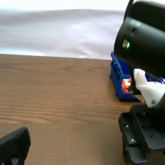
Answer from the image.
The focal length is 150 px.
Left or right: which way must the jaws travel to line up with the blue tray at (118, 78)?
I'm going with right.

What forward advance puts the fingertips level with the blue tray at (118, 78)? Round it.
12 inches along the approach axis.

